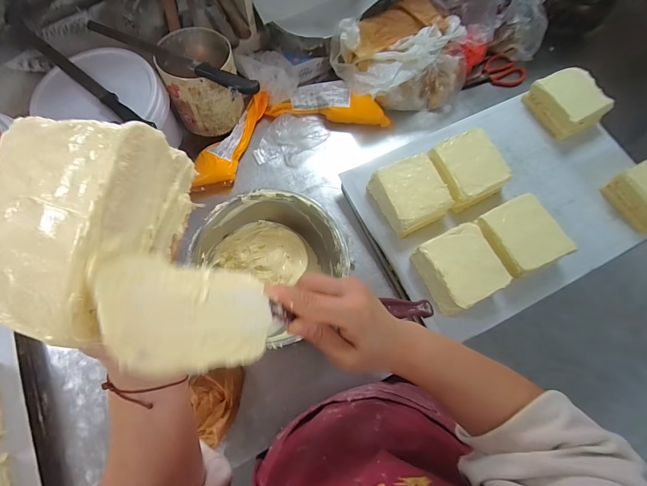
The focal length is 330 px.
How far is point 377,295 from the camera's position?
0.649 meters

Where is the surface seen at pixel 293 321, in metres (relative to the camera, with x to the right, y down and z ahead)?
(-0.023, 0.061, 0.256)

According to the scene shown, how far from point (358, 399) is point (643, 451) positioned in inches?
65.51

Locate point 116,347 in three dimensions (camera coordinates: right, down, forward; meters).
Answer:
(-0.103, 0.052, 0.162)

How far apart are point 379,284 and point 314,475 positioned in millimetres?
369

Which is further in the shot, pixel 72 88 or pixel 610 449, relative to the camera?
pixel 72 88

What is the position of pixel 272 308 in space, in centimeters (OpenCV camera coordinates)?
(-3.9, 4.9, 24.8)

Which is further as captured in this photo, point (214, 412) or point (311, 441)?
point (214, 412)

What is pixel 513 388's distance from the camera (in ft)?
1.052

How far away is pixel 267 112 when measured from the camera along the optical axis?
29.39 inches

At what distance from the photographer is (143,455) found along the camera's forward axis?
0.856ft

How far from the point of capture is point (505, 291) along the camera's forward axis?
2.000 feet

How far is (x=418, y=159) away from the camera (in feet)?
2.042

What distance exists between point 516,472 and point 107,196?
363mm

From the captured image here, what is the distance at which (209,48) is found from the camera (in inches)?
25.94

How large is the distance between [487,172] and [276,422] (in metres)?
0.594

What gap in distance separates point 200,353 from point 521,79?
96.6 cm

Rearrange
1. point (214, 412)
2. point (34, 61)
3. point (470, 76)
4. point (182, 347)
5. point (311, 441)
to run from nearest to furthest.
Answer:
point (182, 347) → point (311, 441) → point (214, 412) → point (34, 61) → point (470, 76)

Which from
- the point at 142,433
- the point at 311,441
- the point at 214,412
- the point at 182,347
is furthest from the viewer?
the point at 214,412

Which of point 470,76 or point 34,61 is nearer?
point 34,61

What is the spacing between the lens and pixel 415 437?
1.334 feet

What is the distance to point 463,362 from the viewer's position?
311 mm

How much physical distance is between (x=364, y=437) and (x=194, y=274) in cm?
30.6
